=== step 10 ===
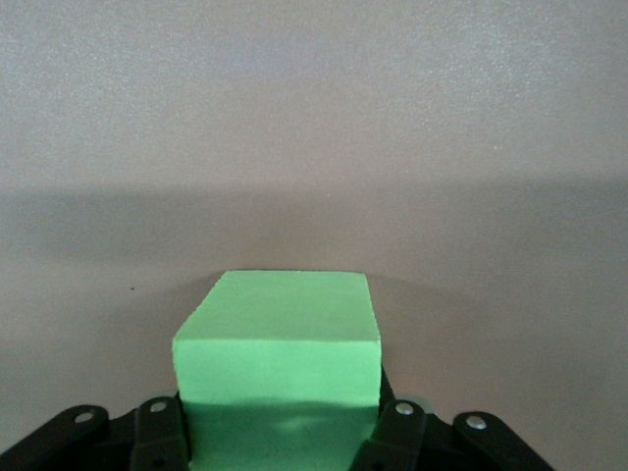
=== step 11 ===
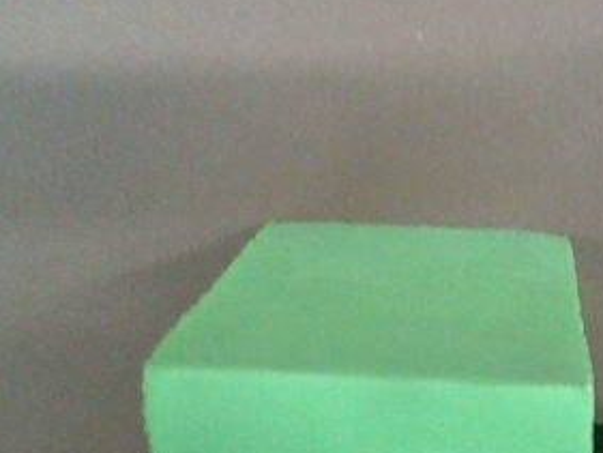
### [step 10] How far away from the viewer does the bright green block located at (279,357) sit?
around 0.105 m

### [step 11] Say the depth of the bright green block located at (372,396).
around 0.110 m

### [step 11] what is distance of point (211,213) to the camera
around 0.166 m

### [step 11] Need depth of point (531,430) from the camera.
around 0.107 m

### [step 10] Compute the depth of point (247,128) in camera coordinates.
around 0.146 m

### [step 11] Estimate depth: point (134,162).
around 0.166 m

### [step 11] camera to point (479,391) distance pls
around 0.106 m

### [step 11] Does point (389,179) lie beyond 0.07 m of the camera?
yes

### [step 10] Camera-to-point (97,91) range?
around 0.145 m

